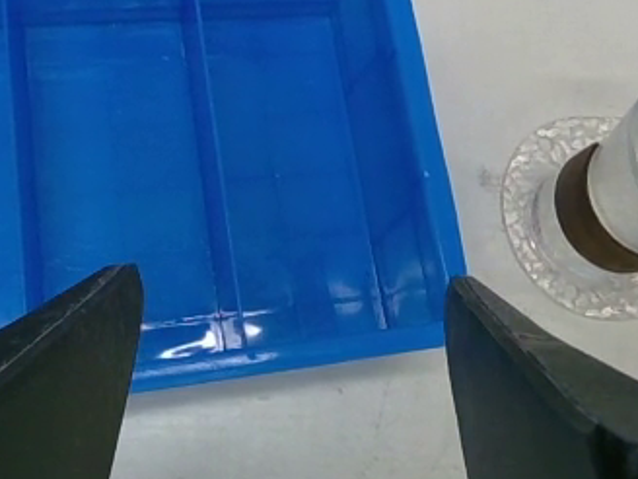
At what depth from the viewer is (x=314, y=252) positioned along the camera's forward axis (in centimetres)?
38.6

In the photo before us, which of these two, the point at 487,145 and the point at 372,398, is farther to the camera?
the point at 487,145

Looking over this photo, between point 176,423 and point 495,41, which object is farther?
point 495,41

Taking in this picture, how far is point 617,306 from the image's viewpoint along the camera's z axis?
0.42 meters

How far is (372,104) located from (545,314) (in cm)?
14.9

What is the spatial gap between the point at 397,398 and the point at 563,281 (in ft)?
0.37

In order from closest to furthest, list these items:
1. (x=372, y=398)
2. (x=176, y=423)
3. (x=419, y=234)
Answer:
(x=419, y=234) → (x=176, y=423) → (x=372, y=398)

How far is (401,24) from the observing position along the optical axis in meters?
0.34

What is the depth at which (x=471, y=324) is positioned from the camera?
125 mm

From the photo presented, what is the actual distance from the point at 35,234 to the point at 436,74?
0.758ft

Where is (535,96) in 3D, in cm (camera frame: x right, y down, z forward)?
(12.6, -8.3, 44.2)

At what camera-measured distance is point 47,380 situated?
0.10m

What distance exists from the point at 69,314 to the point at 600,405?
3.00 inches

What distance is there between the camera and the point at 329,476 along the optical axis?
0.37m

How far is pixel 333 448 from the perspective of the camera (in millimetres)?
371

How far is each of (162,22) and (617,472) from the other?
0.37 meters

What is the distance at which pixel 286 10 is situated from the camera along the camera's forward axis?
0.40 m

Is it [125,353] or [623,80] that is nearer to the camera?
[125,353]

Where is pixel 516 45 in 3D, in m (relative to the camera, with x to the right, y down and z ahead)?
(0.117, -0.115, 0.447)

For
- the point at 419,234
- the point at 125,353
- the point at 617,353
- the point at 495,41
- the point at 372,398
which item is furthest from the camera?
the point at 495,41

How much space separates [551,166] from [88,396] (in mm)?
361

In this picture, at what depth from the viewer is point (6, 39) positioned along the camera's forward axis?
324 mm

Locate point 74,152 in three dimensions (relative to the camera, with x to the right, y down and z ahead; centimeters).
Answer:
(-11.8, -4.2, 36.9)
